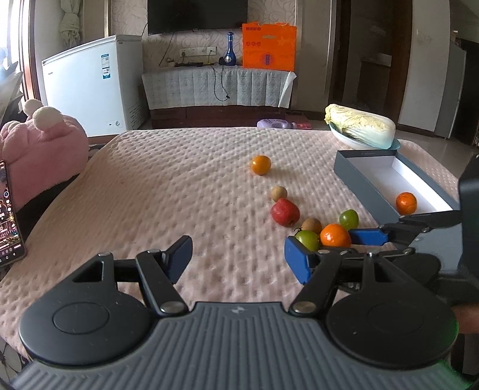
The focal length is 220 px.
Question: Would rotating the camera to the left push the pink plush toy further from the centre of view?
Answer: no

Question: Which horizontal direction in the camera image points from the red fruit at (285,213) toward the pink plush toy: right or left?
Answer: left

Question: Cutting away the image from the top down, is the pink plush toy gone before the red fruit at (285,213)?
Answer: yes

